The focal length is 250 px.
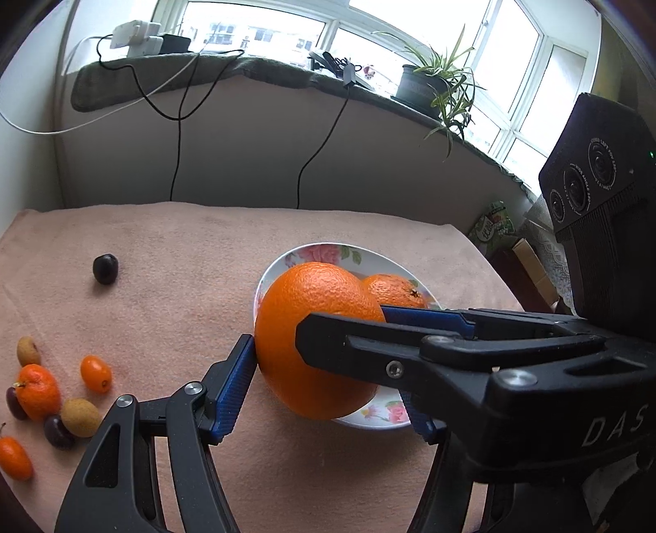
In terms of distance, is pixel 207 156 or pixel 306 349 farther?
pixel 207 156

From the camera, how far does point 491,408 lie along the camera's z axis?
30 mm

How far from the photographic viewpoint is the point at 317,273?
11.2cm

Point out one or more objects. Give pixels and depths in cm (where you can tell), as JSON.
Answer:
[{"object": "pink cloth", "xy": [172, 262], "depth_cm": 20.8}, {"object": "small fruits", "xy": [39, 393]}]

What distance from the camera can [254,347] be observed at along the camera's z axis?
0.361 feet

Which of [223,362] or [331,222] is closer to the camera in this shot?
[223,362]

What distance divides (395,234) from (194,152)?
0.35 metres

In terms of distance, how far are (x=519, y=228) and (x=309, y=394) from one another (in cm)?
132.5

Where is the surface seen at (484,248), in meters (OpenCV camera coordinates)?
(0.574, -0.088, 0.769)

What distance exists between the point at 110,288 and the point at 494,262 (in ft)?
3.30

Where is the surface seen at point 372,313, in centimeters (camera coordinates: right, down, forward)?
(2.1, 1.7, 10.7)

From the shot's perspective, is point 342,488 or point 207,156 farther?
point 207,156

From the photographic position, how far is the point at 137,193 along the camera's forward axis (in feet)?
1.12

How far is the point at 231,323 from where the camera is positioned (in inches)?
7.40

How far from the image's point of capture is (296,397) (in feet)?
0.31

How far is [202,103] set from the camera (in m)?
0.29

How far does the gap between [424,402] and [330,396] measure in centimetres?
4.8

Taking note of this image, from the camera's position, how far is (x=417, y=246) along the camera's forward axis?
37.6 cm
